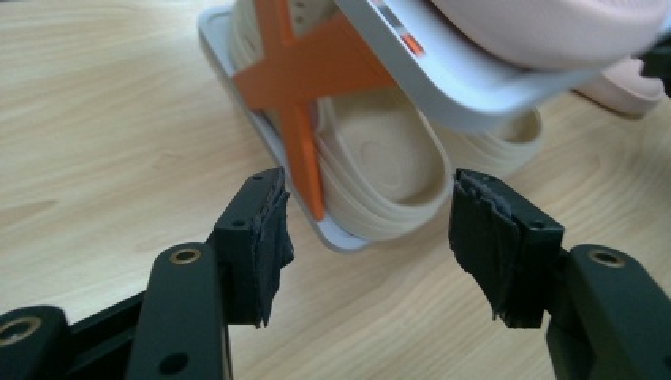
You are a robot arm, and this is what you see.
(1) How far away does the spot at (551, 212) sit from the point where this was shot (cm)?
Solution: approximately 32.4 centimetres
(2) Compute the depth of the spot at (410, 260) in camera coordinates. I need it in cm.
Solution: approximately 26.9 centimetres
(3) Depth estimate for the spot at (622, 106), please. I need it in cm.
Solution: approximately 40.4 centimetres
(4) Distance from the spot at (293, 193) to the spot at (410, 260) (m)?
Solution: approximately 0.105 metres
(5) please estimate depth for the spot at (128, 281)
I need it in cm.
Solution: approximately 21.7 centimetres
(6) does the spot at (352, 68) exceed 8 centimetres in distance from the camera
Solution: yep
